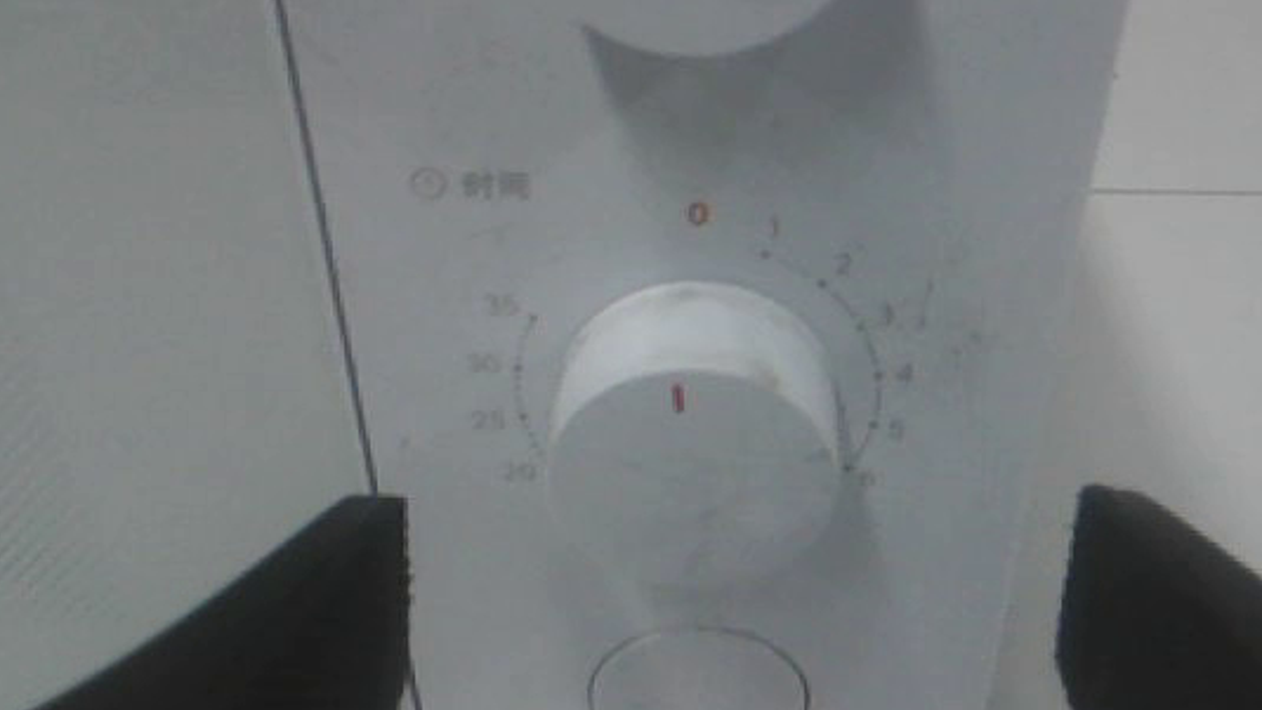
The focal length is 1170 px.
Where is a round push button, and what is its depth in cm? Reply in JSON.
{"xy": [701, 699], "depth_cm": 19.4}
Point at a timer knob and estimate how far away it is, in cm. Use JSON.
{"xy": [687, 458], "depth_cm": 14.8}
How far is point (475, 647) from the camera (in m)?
0.19
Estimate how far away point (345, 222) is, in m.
0.15
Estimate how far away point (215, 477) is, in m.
0.17
